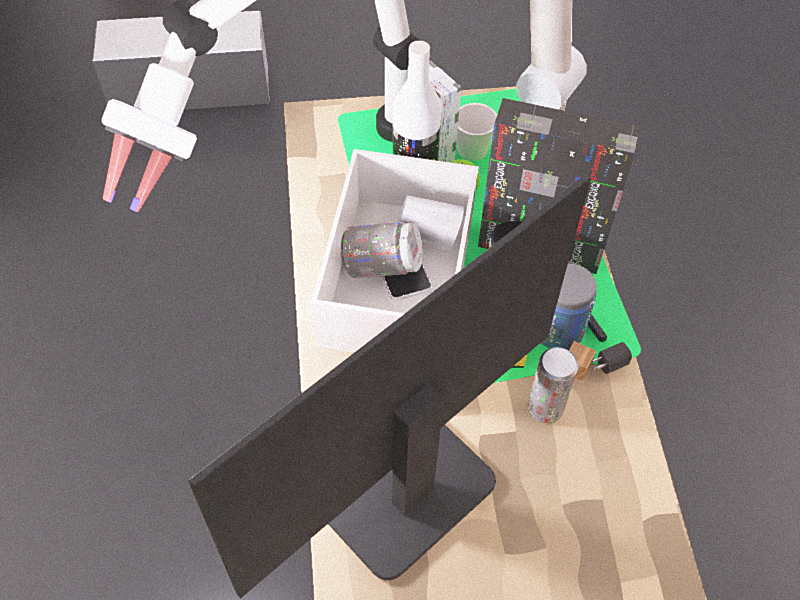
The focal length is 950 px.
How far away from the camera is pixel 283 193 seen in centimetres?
271.4

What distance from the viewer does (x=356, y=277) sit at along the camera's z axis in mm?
1484

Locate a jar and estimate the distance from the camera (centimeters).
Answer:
(381, 249), 143.3 centimeters

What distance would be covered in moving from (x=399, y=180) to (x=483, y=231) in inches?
6.35

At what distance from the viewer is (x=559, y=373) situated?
1.269 m

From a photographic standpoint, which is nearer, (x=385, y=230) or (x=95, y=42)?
(x=385, y=230)

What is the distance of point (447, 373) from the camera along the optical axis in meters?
1.121

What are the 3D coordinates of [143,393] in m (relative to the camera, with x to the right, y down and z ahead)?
(-0.636, 0.232, 2.345)

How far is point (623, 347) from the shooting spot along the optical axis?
1.404 m

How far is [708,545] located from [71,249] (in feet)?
5.904

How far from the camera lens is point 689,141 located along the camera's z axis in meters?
2.849

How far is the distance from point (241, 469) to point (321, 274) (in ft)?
1.720

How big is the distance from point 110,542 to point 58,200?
1.048m

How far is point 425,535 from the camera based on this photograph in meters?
1.269

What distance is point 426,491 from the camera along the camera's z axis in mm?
1282

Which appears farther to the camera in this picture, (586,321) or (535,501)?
(586,321)

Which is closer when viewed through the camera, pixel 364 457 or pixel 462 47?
pixel 364 457

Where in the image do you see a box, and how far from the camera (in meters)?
(551, 164), 1.351 meters

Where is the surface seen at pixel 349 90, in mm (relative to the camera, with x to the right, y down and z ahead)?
(-158, -653, 2952)
